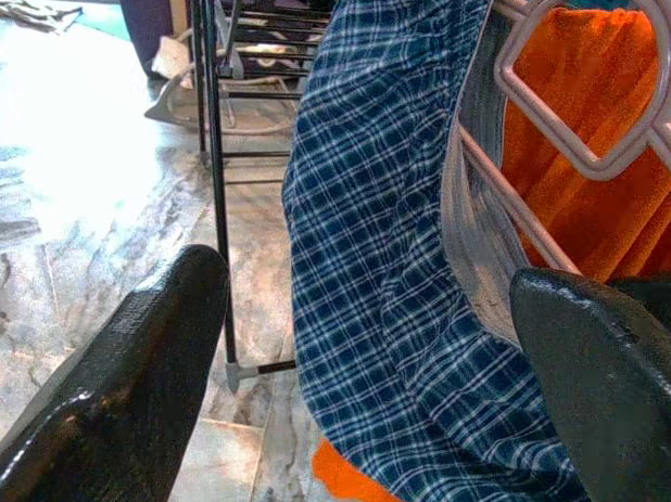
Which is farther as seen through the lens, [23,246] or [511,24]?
[23,246]

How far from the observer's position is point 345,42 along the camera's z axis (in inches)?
10.41

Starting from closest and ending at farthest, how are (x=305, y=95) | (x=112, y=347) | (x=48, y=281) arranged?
(x=112, y=347)
(x=305, y=95)
(x=48, y=281)

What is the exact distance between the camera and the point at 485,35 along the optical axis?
221 millimetres

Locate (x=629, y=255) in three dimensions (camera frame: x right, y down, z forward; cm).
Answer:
(15.5, 0.2, 22.9)

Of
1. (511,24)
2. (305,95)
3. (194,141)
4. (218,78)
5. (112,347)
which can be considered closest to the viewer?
(112,347)

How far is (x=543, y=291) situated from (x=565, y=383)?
0.019 m

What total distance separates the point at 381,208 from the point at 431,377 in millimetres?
101

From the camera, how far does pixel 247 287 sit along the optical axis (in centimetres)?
101.3

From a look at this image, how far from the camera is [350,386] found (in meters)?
0.272

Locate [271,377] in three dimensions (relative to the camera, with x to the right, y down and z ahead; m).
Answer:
(-0.124, 0.248, 0.864)

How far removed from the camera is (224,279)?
0.098 metres

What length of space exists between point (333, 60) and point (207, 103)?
1.546ft

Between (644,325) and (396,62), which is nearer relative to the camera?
(644,325)

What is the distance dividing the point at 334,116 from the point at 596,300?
0.704 ft

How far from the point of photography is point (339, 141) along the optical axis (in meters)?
0.264

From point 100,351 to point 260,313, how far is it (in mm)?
923

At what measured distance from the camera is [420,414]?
24.6 centimetres

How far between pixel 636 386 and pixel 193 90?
1.557 m

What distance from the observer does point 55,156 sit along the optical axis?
1256 mm

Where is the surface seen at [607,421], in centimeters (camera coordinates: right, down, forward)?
(4.2, 2.6, 6.7)

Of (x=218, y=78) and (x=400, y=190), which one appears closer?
(x=400, y=190)

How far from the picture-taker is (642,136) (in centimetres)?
17.0
